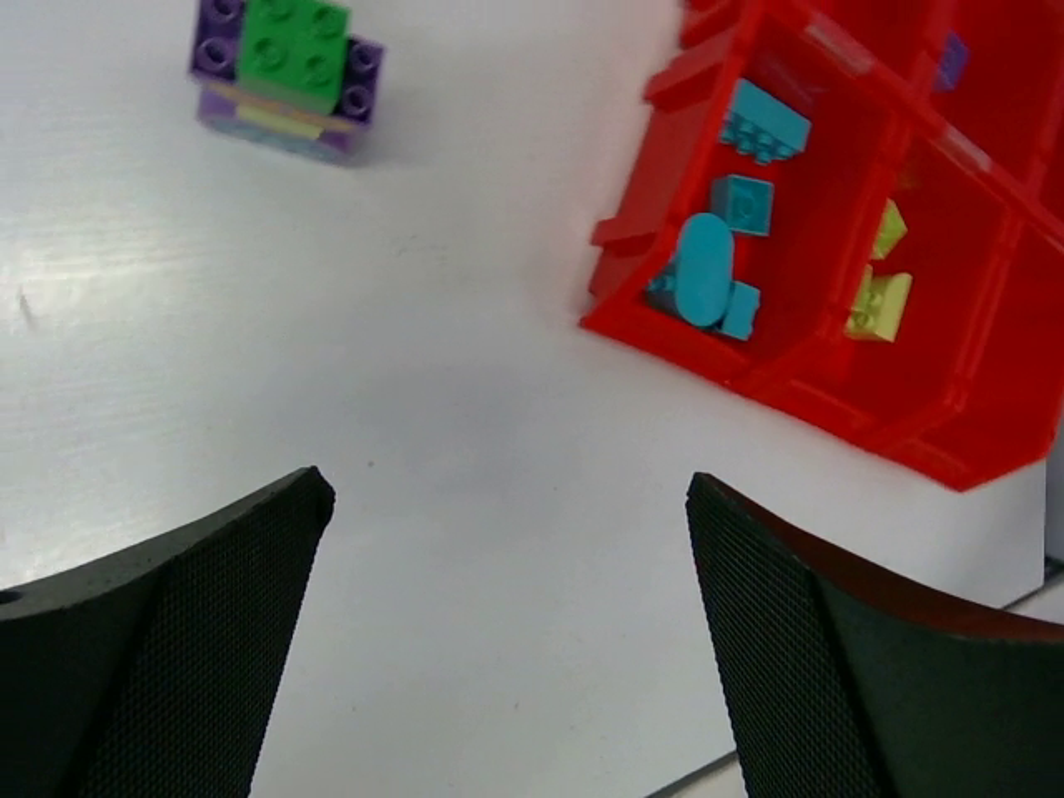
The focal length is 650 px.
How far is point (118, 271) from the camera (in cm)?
28.1
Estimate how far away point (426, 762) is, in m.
0.374
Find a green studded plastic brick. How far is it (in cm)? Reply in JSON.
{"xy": [293, 49], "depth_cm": 21.4}
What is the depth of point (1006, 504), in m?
0.578
